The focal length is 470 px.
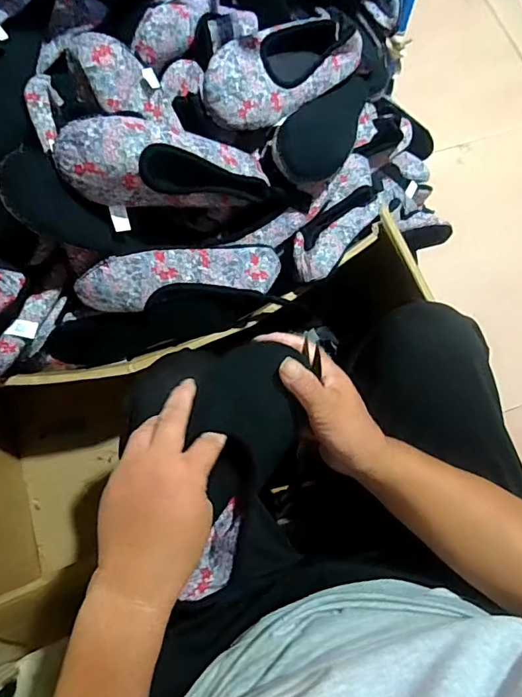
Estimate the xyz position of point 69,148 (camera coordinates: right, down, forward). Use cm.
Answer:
(-20.1, -21.0, 49.9)

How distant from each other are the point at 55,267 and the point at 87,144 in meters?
0.176

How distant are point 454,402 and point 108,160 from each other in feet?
1.451

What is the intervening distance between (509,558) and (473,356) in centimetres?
18.6

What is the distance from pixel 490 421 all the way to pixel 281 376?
0.231 meters

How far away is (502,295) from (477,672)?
1.137 metres

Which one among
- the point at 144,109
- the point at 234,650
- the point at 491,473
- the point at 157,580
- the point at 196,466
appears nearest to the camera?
the point at 157,580

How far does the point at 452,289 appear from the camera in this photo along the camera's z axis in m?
1.311

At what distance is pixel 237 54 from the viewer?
0.586 meters

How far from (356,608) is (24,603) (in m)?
0.438

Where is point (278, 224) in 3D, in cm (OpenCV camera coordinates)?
(2.5, -17.0, 64.7)

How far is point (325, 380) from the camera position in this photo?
40.6cm

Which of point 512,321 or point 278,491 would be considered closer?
point 278,491

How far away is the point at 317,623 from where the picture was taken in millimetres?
392

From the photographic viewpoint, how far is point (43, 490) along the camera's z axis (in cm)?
86.0

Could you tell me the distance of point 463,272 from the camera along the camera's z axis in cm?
129.0

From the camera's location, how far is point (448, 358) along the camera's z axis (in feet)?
1.561

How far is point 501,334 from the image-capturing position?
124.5cm

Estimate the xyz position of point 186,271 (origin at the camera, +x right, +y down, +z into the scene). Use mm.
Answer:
(-95, -98, 599)

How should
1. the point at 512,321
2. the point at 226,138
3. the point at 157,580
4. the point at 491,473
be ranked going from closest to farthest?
the point at 157,580, the point at 491,473, the point at 226,138, the point at 512,321

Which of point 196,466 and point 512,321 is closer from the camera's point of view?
point 196,466

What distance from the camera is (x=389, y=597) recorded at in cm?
40.2

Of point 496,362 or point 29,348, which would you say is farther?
point 496,362
